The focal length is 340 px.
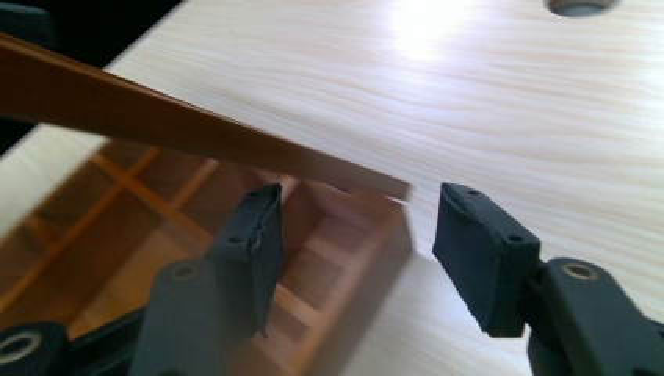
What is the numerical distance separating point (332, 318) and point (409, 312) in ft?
0.193

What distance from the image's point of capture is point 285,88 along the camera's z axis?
33.6 centimetres

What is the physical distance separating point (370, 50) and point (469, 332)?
25.9 centimetres

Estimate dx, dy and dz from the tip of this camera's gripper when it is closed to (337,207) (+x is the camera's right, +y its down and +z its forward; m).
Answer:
(-0.005, 0.006, 0.102)

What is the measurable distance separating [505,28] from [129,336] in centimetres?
33.2

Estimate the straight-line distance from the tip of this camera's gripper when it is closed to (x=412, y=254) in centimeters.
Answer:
10.5

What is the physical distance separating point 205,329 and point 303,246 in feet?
0.567

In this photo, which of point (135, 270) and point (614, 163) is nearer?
point (614, 163)

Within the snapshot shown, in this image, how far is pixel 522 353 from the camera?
161 mm

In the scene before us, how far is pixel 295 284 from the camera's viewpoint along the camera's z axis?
21.3cm

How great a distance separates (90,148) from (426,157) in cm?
38.3

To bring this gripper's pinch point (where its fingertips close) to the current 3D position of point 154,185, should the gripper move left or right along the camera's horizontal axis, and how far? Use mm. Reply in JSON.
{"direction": "left", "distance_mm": 140}

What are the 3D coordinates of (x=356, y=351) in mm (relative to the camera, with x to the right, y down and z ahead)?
(13, 89, 183)

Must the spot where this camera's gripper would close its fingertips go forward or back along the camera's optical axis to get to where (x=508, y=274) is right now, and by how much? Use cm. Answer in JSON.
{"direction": "back", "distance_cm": 4.0}

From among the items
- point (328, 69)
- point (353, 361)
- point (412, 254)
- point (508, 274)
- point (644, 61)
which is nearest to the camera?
point (508, 274)

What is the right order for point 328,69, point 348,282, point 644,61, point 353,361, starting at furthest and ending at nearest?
point 328,69 → point 644,61 → point 353,361 → point 348,282

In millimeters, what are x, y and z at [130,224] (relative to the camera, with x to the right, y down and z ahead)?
(-147, 27, 248)

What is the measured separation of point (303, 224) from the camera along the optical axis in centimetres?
21.7

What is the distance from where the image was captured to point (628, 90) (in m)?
0.218

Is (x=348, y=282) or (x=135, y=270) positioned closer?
(x=348, y=282)

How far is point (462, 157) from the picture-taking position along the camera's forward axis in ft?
0.753

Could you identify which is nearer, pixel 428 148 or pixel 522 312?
pixel 522 312

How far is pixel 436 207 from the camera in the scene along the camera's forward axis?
0.709ft

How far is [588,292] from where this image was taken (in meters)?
0.060

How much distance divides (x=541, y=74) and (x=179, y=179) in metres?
0.282

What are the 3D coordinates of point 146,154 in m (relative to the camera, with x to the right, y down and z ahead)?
(-0.140, -0.025, 0.257)

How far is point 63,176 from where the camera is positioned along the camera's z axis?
0.378m
